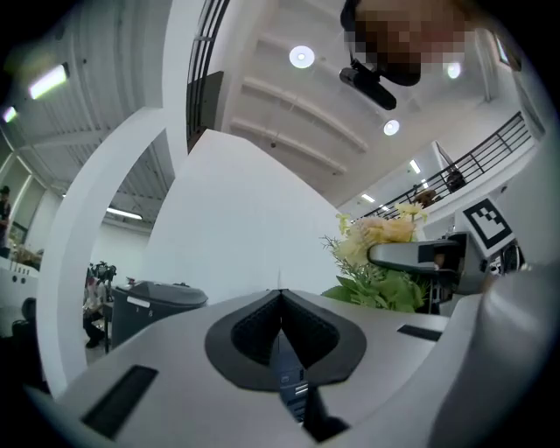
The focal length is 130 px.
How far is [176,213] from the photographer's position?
134.4cm

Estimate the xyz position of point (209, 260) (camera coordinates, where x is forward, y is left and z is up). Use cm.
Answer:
(133.8, 76.8, -38.4)

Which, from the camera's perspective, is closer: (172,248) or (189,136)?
(172,248)

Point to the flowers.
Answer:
(356, 246)

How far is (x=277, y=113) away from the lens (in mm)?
3991

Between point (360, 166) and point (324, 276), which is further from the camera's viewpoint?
point (360, 166)

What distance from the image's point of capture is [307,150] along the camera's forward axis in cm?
523.3

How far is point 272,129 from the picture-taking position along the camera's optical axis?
4.550 meters

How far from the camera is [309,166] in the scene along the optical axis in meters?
6.007

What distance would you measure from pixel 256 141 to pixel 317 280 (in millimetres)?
5426

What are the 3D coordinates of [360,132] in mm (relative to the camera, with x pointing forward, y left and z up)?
(4467, -3488, 3988)

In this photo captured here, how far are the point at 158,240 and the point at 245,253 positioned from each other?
3.318ft

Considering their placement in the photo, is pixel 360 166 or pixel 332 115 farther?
pixel 360 166

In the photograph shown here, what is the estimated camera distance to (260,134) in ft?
15.035

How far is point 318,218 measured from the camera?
2320mm

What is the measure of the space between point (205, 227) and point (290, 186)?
157.1 cm

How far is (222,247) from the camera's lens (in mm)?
1452

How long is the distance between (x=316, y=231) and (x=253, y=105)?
15.907 ft
